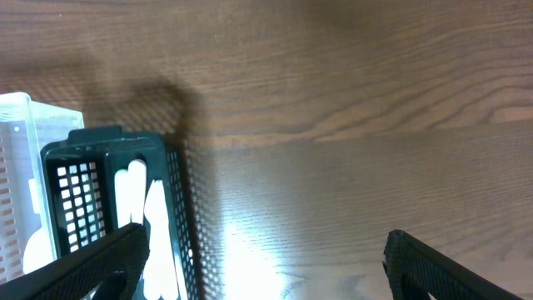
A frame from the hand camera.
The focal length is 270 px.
In the left-right direction, how far is the white perforated plastic basket at pixel x=37, y=123 from the fingers? Measure in cm. Write numbers in words. left twenty-three centimetres
Forward gap along the gripper's axis between gripper tips and the white perforated plastic basket at pixel x=37, y=123? Measure in cm. Write numbers in words. eighteen centimetres
